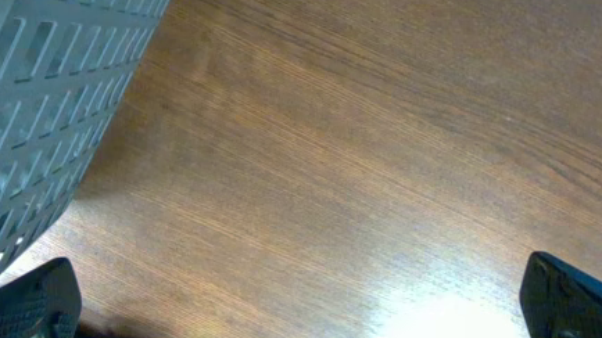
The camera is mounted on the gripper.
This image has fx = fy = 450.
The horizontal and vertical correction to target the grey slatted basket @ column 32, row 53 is 111mm left and 17mm up.
